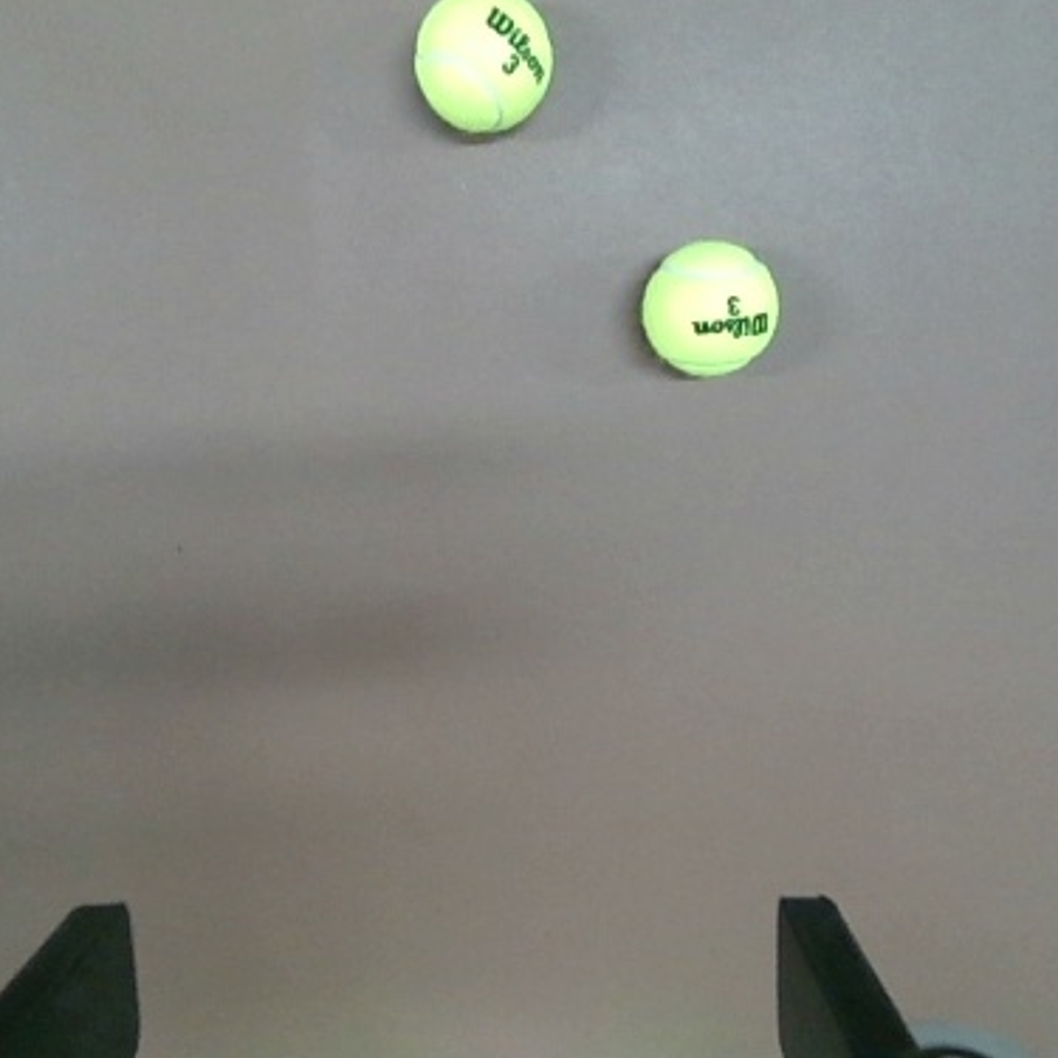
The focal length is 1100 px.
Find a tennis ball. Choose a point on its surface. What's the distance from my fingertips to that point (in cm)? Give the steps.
Where the fingertips would meet: at (456, 918), depth ~ 16.4 cm
Tennis ball: at (481, 43), depth ~ 51.1 cm
Ahead = object depth - fingertip depth = 51.1 - 16.4 = 34.7 cm
Right of the fingertips ~ -1.1 cm
Down from the fingertips ~ -28.4 cm
Distance = sqrt(ahead**2 + right**2 + down**2) = sqrt(34.7**2 + (-1.1)**2 + (-28.4)**2) = 44.9 cm
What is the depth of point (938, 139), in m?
0.575
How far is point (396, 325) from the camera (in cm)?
60.3
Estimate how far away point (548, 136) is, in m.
0.579
